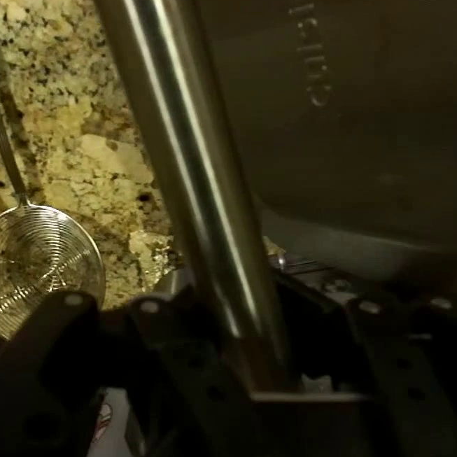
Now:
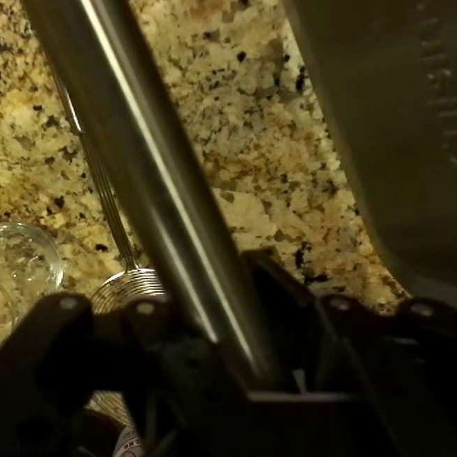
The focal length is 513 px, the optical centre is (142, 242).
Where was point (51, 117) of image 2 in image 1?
out of view
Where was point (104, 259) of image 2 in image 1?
[1, 194]
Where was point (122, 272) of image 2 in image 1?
[16, 207]
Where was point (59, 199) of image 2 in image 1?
out of view
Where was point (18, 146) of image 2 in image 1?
out of view
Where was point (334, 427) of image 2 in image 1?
on the gripper
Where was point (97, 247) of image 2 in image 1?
out of view
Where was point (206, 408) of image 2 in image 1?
on the gripper
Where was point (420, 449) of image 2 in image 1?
on the gripper
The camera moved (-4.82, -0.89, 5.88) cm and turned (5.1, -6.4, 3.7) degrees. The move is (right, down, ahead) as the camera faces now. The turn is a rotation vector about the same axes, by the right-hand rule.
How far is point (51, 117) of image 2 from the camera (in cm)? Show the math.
Same point in image 1: out of view, so can't triangulate
Depth ≈ 41.9 cm
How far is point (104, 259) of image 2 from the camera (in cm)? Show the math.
Same point in image 1: (1, 194)
Lens distortion: small
With the camera's turn undone = (1, 194) rotated by (-5.1, 6.4, -3.7) degrees = (60, 248)
Parallax in x = 60 − 104 = -44 px
Pixels from centre = 60 − 142 = -82 px
Depth = (focal length × move right − pixels from centre × move ahead) / parallax = (513 × (-4.82) − (-82) × 5.88) / (-44) = (-2472.66 − (-482.16)) / (-44) = -1990.5 / (-44) = 45.2 cm
